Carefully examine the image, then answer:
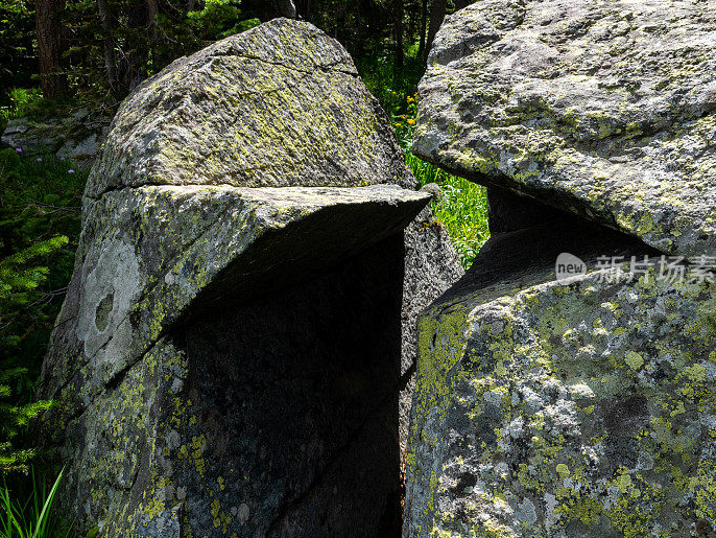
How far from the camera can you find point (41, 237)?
444 cm

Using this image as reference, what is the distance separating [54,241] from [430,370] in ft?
8.17

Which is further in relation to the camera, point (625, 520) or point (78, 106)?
point (78, 106)

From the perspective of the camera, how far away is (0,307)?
3.13 meters

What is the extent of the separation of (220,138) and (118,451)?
5.37 feet

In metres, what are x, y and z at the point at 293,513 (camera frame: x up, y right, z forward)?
(-1.29, -0.34, 2.88)

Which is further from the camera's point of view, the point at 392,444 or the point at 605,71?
the point at 392,444

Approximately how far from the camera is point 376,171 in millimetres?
3931

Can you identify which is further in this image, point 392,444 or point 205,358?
point 392,444

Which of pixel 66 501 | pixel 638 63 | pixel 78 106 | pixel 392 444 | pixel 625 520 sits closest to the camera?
pixel 625 520

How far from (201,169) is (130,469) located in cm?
147

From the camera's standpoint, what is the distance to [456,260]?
4970 mm

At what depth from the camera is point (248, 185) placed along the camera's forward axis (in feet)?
9.53

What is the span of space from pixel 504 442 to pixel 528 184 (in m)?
1.04

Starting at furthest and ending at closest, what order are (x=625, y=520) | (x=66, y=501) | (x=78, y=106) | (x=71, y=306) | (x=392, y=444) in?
(x=78, y=106) > (x=392, y=444) > (x=71, y=306) > (x=66, y=501) > (x=625, y=520)

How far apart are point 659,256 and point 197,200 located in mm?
1884

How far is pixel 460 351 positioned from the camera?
2172 mm

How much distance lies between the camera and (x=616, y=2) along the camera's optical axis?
2.66 m

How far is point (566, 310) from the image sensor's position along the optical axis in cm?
206

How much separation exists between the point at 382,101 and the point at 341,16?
1835mm

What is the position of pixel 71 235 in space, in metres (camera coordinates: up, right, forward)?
(0.30, -2.58, 4.94)

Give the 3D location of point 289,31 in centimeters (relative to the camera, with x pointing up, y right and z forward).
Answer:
(157, -45, 360)

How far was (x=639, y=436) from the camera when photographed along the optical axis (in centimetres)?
186
